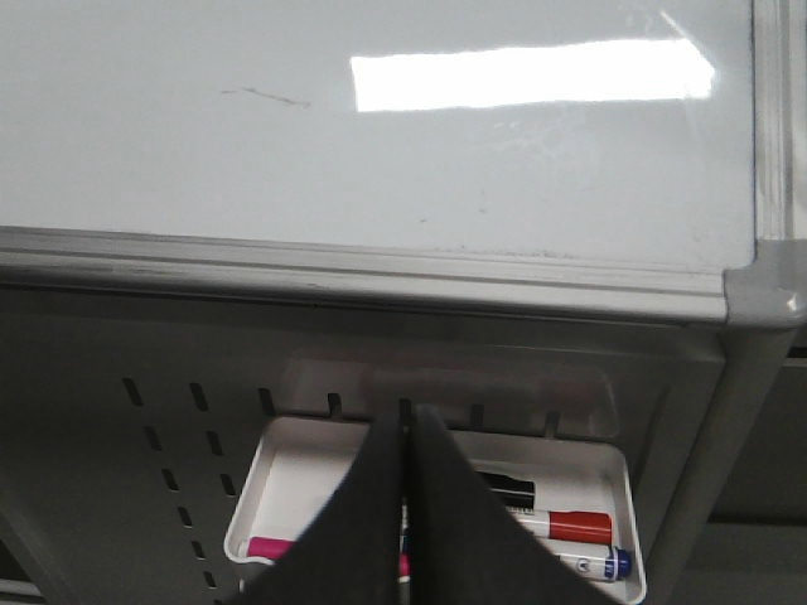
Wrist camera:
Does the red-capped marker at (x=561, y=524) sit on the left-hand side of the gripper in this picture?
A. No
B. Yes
A
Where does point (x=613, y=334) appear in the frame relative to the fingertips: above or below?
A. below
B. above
B
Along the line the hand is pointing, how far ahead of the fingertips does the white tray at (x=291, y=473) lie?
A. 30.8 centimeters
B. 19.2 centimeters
B
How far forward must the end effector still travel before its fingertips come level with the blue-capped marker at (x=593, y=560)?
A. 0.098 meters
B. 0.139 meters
B
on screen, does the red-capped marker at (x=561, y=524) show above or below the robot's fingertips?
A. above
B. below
B
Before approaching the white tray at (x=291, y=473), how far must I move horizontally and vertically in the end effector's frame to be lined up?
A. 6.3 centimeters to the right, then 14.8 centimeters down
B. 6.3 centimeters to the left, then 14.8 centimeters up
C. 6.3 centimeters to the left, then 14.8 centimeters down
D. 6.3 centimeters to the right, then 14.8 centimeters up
C
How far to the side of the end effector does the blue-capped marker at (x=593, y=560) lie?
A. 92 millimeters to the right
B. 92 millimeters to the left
A
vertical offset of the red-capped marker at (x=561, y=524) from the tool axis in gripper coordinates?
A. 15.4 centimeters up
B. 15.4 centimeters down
B
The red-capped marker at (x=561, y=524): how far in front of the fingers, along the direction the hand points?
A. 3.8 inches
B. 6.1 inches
B
